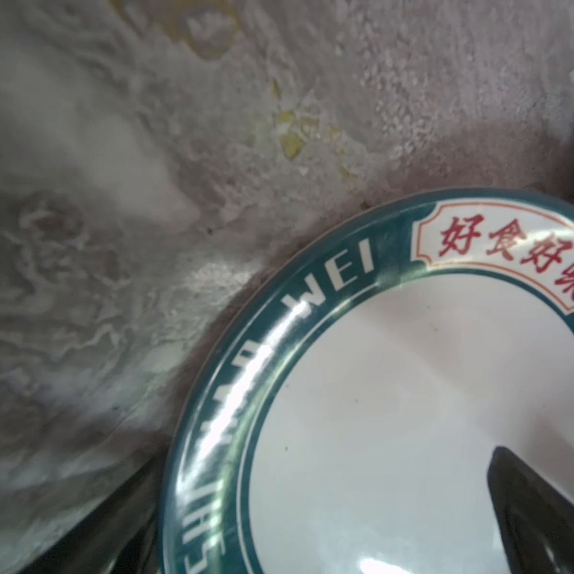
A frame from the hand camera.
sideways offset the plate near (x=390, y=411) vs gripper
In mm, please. right: 20 millimeters
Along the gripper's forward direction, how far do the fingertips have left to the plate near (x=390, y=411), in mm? 18 millimeters
